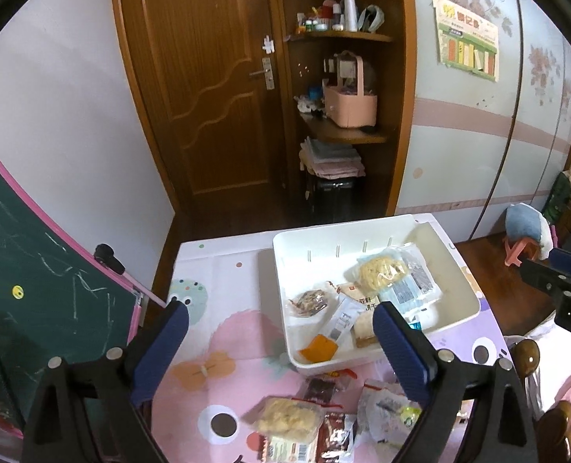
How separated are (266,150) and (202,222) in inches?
26.78

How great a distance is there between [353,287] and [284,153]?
1.227 m

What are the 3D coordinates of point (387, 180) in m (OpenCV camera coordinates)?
(0.439, -0.220, 0.956)

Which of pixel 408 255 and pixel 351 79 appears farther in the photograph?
pixel 351 79

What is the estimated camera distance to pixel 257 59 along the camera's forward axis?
106.5 cm

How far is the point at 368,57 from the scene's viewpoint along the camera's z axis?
0.780 m

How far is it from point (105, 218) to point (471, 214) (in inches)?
76.91

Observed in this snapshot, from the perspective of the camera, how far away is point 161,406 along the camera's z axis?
283 millimetres

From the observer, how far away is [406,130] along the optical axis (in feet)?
2.519

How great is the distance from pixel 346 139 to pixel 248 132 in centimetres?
71.1

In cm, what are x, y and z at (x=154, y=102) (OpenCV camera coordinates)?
(-76.1, -77.1, 112.4)

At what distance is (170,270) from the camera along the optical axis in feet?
4.505

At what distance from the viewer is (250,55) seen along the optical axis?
1.044 meters

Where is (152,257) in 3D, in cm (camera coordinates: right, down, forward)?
(-77.4, 15.0, 125.1)

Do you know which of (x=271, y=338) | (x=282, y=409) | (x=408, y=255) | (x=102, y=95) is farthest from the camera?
(x=102, y=95)

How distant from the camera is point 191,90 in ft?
3.705

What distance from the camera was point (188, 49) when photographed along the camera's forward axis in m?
0.957

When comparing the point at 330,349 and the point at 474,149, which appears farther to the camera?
the point at 474,149

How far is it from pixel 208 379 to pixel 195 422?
8.1 cm

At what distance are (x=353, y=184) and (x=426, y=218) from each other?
669mm

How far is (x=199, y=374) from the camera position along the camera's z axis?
33.1 centimetres

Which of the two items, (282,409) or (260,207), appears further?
(260,207)

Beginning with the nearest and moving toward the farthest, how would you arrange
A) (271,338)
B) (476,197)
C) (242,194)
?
(271,338) < (476,197) < (242,194)
